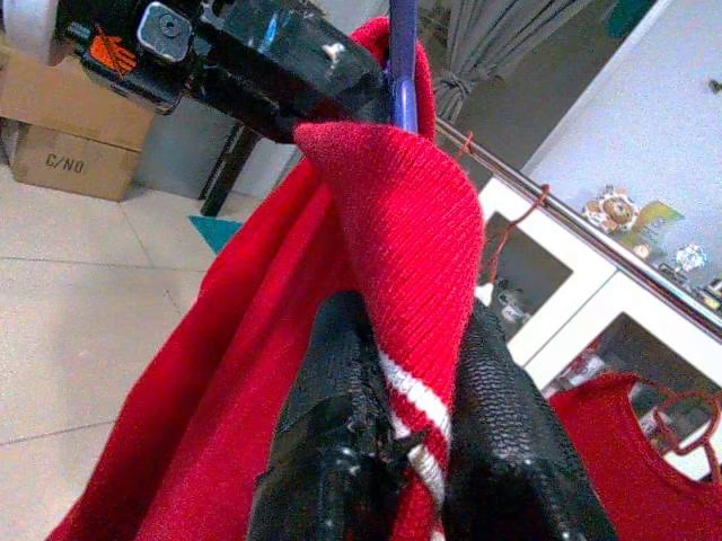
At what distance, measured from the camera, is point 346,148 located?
0.252 ft

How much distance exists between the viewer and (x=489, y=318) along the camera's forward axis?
7.1 centimetres

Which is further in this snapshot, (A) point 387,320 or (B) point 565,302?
(B) point 565,302

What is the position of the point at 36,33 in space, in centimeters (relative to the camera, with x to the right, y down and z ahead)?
(-10.5, -7.6, 14.6)

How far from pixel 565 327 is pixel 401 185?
100.9 cm

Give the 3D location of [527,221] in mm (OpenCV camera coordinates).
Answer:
(362, -100, 996)

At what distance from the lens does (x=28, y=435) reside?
876 mm

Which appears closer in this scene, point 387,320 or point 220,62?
point 387,320

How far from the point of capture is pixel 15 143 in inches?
46.88

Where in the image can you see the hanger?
(403, 68)

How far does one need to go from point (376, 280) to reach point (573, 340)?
1018 millimetres

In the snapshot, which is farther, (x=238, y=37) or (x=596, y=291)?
(x=596, y=291)

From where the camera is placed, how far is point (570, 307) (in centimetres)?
96.9

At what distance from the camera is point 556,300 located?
0.977 metres

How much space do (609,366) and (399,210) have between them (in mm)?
1056

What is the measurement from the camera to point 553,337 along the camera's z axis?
0.979m

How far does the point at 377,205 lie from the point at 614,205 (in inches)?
48.76

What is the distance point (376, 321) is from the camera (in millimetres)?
62
